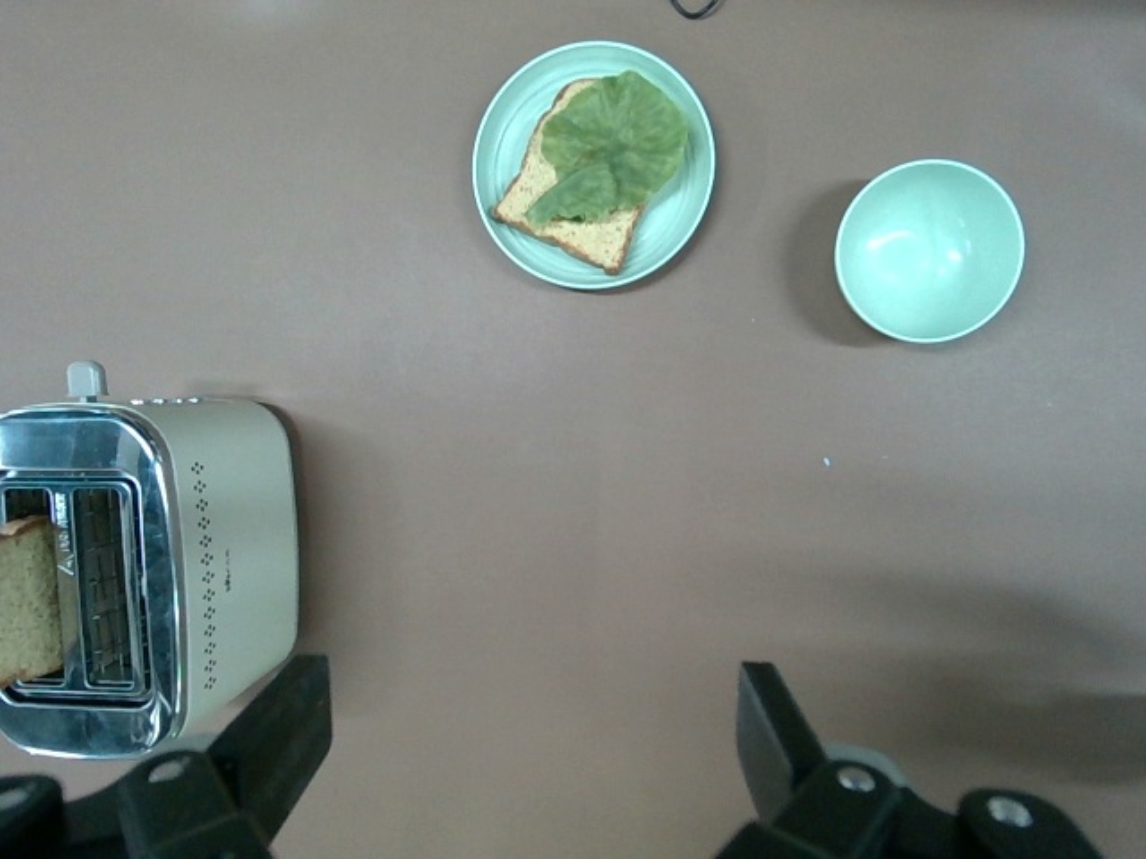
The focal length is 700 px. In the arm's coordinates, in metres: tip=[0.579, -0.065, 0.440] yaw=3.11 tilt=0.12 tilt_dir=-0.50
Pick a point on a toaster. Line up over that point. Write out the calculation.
Toaster: at (165, 493)
Going straight down, the gripper lands at: (623, 491)
Gap right in the picture: about -0.300 m
Gap up in the picture: about 0.021 m
Picture right, in the arm's axes = (cos(yaw), sin(yaw)) = (cos(3.11), sin(3.11)) = (-1.000, 0.032)
Picture up, in the arm's axes = (-sin(yaw), cos(yaw)) = (-0.032, -1.000)
Move = gap right * picture right + gap up * picture up = -0.300 * (-1.000, 0.032) + 0.021 * (-0.032, -1.000) = (0.299, -0.031) m
New position = tip + move = (0.579, -0.065) + (0.299, -0.031) = (0.878, -0.096) m
Length of the move = sqrt(0.299^2 + (-0.031)^2) = 0.301 m
Already lined up (within 0.02 m)? 0.301 >= 0.02, so no
